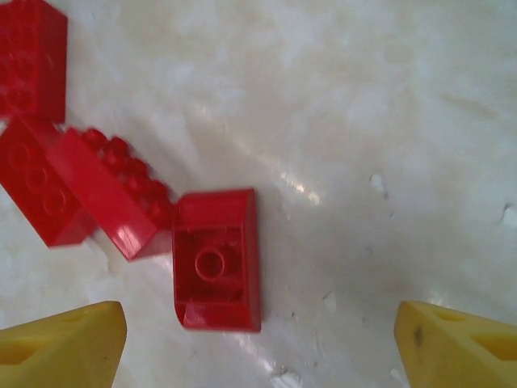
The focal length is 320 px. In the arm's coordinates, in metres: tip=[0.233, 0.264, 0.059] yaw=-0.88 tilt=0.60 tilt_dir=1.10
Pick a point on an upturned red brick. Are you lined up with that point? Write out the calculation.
Upturned red brick: at (219, 259)
Spot straight below the gripper: (289, 287)
Gap right in the picture ≈ -0.027 m
Gap up in the picture ≈ 0.013 m
Picture right, in the arm's axes = (cos(yaw), sin(yaw)) = (cos(-0.88), sin(-0.88)) = (0.637, -0.771)
Picture up, in the arm's axes = (-sin(yaw), cos(yaw)) = (0.771, 0.637)
Move = gap right * picture right + gap up * picture up = -0.027 * (0.637, -0.771) + 0.013 * (0.771, 0.637) = (-0.007, 0.029) m
Target = tip + move = (0.233, 0.264) + (-0.007, 0.029) = (0.226, 0.293) m
Distance to move = sqrt((-0.007)^2 + 0.029^2) = 0.030 m
Lined up (within 0.02 m)? 0.030 >= 0.02, so no
